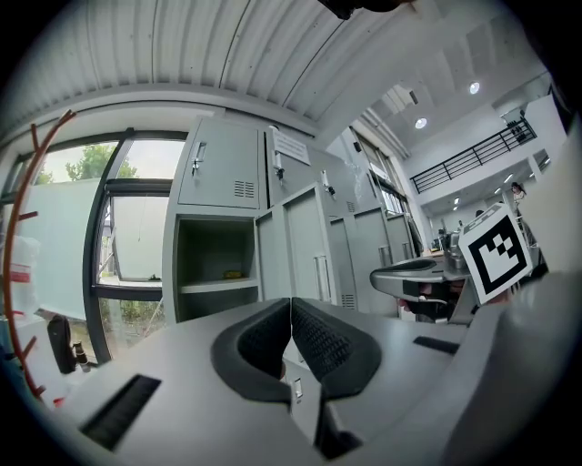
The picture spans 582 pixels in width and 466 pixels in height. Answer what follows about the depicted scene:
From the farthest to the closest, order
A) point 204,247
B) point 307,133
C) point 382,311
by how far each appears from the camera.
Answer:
point 307,133
point 204,247
point 382,311

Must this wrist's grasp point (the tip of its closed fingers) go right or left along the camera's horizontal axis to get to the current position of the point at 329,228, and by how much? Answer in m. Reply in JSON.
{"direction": "right", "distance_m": 0.071}

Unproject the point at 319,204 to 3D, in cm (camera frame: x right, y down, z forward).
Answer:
(6.1, -5.5, 27.7)

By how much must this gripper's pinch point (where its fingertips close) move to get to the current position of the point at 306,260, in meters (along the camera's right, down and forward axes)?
(0.028, 0.013, 0.192)

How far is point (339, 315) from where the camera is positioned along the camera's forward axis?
3.02 inches

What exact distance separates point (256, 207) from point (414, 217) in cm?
597.2

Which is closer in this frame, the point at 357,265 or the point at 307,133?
the point at 357,265

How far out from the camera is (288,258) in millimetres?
327

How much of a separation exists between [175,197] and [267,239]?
32.0 centimetres

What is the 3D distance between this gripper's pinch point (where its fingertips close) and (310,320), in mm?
29

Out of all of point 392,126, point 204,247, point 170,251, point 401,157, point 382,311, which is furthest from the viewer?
point 401,157

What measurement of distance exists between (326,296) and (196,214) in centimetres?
41.0

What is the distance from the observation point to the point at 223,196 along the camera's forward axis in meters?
0.42

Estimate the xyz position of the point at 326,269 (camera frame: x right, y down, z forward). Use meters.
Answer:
(0.072, 0.076, 0.259)

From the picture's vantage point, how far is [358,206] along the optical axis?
797 millimetres

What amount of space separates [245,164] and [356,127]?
4.94 metres

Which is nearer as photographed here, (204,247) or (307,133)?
(204,247)

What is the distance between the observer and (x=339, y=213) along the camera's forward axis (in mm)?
678

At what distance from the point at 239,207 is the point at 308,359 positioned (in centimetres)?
43.7

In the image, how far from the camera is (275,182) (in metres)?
0.49

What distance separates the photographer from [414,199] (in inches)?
163.23

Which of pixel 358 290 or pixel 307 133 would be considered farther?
pixel 307 133

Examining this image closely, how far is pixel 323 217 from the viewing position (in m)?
0.27

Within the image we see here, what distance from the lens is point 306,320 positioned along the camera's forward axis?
85 millimetres

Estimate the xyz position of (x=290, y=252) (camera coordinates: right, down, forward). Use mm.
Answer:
(1, 52, 333)

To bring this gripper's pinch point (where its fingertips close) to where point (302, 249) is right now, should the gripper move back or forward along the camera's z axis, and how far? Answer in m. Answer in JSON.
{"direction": "forward", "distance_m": 0.203}

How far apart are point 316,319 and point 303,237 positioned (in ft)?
0.80
